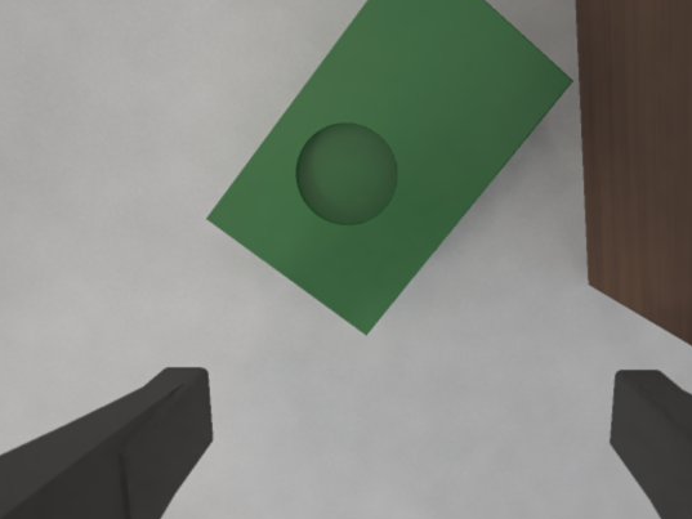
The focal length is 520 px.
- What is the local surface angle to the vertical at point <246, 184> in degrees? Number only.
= 90
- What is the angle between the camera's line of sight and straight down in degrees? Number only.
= 12
